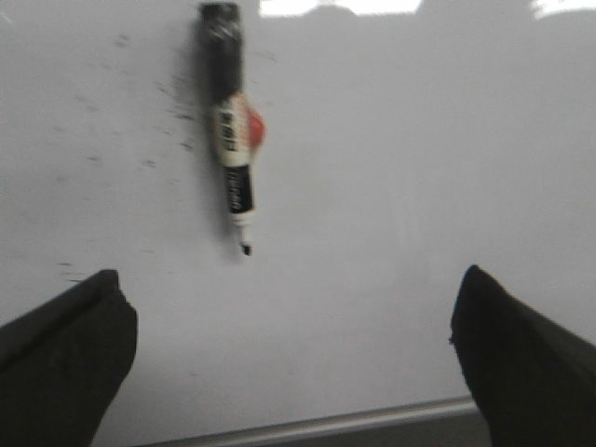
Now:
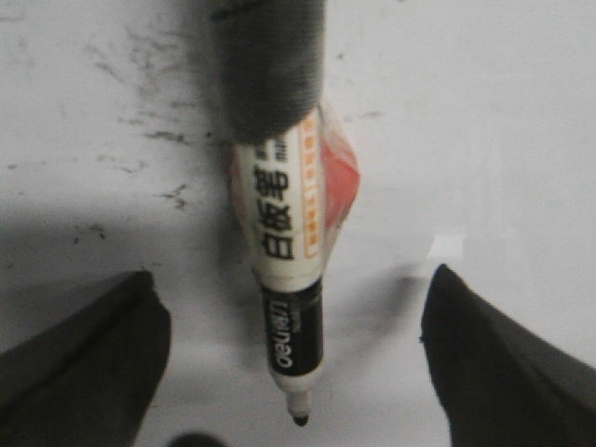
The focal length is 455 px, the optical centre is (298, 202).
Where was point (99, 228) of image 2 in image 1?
[150, 161]
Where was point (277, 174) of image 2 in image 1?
[225, 113]
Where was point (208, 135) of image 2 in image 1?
[198, 113]
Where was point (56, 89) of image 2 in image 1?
[137, 97]
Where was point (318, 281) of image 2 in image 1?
[248, 165]
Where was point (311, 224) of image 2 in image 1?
[243, 136]
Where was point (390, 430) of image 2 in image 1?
[305, 286]
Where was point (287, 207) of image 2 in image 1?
[230, 126]
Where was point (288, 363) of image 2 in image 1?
[238, 207]
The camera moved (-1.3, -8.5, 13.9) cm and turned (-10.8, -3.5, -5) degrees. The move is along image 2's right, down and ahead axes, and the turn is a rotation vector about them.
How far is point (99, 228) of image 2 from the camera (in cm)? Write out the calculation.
Same point in image 1: (150, 161)
Lens distortion: small
With the camera's turn undone = (150, 161) rotated by (10.8, 3.5, 5) degrees = (183, 62)
Shift in y = 62 - 228 = -166 px
Pixels from centre = 62 - 202 = -140 px
Depth = (focal length · move down - pixels from centre · move ahead) / shift = (455 · (-8.5) - (-140) · 13.9) / (-166) = (-3867.5 - (-1946)) / (-166) = -1921.5 / (-166) = 11.6 cm
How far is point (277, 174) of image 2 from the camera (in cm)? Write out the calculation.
Same point in image 1: (225, 113)
Lens distortion: small
With the camera's turn undone = (225, 113) rotated by (10.8, 3.5, 5) degrees = (262, 15)
Shift in y = 15 - 174 = -159 px
Pixels from centre = 15 - 202 = -187 px
Depth = (focal length · move down - pixels from centre · move ahead) / shift = (455 · (-8.5) - (-187) · 13.9) / (-159) = (-3867.5 - (-2599.3)) / (-159) = -1268.2 / (-159) = 8.0 cm
